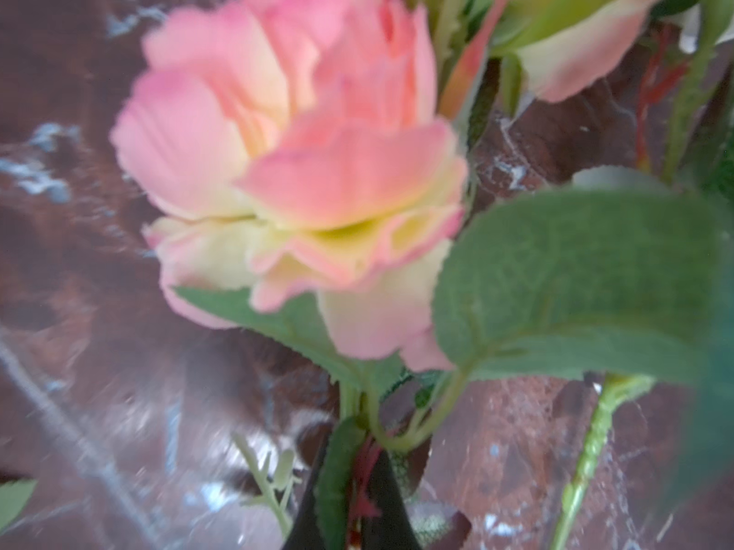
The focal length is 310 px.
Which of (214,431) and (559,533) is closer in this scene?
(214,431)

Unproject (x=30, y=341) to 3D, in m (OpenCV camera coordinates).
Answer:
(-0.101, 0.018, 0.087)

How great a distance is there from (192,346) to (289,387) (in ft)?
0.11

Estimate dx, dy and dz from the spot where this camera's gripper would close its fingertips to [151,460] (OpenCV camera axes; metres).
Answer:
(-0.068, 0.008, 0.004)

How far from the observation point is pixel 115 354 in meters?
0.09

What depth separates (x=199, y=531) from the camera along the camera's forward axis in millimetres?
106

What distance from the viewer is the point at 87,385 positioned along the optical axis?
92 millimetres

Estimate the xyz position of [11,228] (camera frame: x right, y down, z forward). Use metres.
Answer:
(-0.101, -0.012, 0.082)

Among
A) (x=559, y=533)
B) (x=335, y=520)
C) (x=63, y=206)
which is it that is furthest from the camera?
(x=559, y=533)

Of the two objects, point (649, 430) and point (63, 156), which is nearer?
point (63, 156)

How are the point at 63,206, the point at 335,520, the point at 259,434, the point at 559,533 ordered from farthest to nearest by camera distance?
1. the point at 559,533
2. the point at 259,434
3. the point at 63,206
4. the point at 335,520

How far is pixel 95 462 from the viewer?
3.77 inches

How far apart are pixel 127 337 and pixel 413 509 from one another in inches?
4.01

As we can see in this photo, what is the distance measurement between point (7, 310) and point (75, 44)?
0.240 feet

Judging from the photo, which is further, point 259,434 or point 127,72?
point 259,434

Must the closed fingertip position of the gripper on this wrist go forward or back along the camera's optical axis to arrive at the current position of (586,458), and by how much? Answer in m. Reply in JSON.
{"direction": "forward", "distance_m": 0.028}

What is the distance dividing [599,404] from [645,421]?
0.142 feet

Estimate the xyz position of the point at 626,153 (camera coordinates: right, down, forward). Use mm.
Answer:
(96, -42, 118)

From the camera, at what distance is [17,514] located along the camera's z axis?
93 mm

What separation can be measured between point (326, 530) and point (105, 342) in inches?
3.31

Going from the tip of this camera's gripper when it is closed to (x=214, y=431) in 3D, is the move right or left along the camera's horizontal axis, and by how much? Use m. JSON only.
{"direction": "left", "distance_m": 0.048}

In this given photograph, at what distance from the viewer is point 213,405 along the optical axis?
101 mm

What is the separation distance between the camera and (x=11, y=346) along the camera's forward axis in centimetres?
8.6

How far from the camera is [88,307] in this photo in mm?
89

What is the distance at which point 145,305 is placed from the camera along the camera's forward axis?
0.09m

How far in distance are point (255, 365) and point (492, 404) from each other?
0.297ft

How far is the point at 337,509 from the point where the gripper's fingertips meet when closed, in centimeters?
3.0
